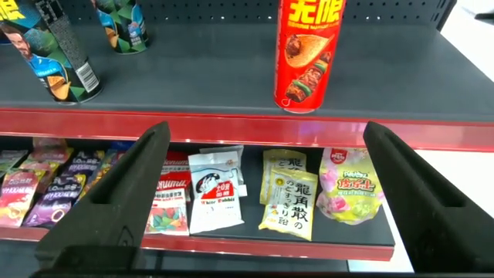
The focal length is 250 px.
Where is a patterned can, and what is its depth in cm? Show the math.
Position in the image: (119, 12)
Edge pixels: (105, 30), (142, 15)
Size in the image = sqrt((142 - 105)^2 + (30 - 15)^2) = 40 px
Physical size ≈ 6.7 cm
Distance from the camera = focal length * physical size / size in the image = 250 * 6.7 / 40 = 41.9 cm
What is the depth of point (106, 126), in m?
0.344
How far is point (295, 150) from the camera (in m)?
0.793
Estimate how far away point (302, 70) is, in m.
0.279
